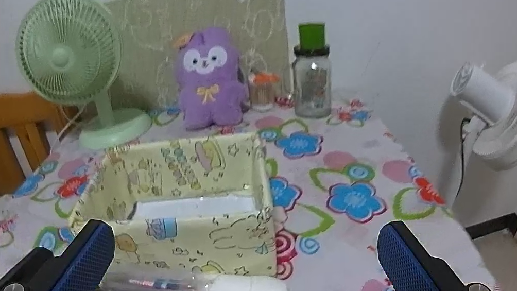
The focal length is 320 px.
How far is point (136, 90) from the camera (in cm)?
75.4
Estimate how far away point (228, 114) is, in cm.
63.2
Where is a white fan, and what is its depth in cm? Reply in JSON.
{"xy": [512, 103], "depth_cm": 55.0}
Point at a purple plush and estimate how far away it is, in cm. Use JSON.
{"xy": [212, 94], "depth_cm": 61.9}
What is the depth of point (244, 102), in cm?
69.6
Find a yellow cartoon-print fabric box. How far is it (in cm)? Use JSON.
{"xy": [235, 243], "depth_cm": 27.1}
